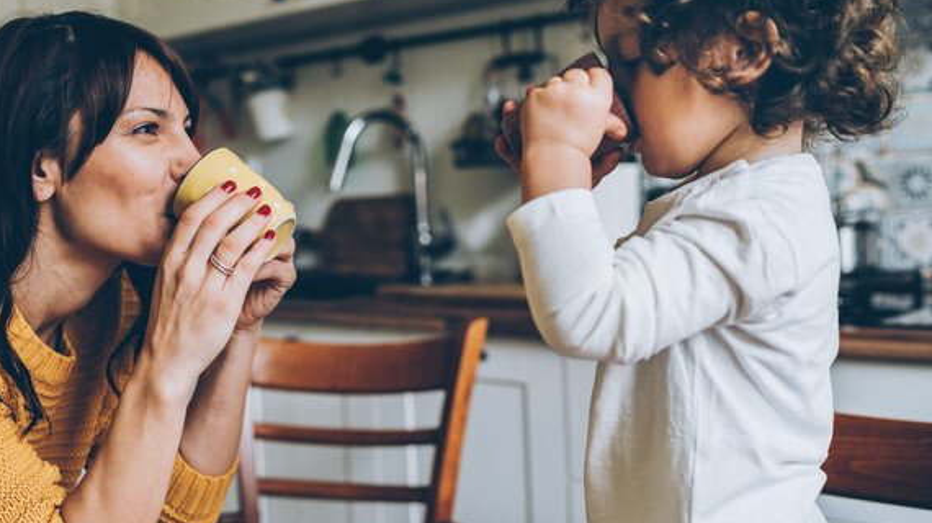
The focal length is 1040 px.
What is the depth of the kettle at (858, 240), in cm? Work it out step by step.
Opposite edges: (858, 213), (858, 272)
Real span ≈ 10.2 cm
Span in the image = 272 − 213 = 59 px
Distance from the camera = focal length × real span / span in the image = 1040 × 10.2 / 59 = 179.8 cm
